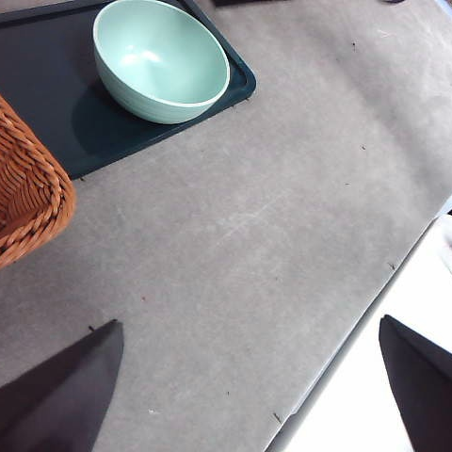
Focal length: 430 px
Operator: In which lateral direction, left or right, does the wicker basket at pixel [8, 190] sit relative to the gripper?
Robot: left
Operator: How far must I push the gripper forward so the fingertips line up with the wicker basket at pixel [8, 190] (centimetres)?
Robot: 17.7
